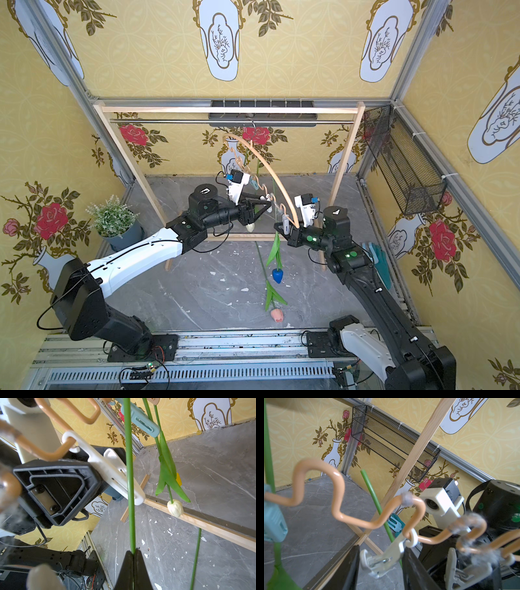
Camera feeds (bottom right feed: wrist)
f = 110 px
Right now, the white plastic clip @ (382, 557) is 0.8cm from the gripper tips.
